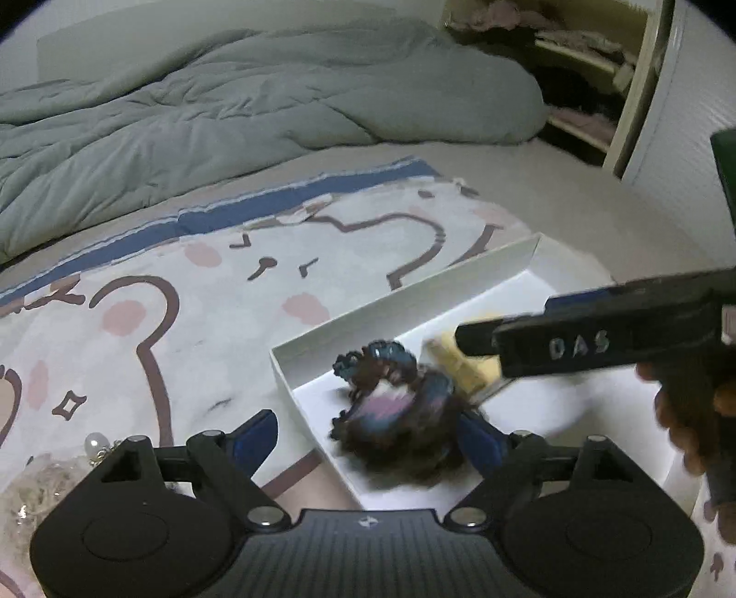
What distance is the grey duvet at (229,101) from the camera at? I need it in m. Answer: The camera is 0.453 m from the grey duvet at (229,101).
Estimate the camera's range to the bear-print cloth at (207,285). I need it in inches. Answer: Maybe 11.3 in.
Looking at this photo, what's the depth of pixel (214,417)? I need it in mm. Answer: Looks like 213 mm.
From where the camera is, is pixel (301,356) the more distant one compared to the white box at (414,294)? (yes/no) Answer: no
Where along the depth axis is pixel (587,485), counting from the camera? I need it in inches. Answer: Estimated at 2.5 in.
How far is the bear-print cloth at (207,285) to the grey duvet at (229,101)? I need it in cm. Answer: ~40.5 cm
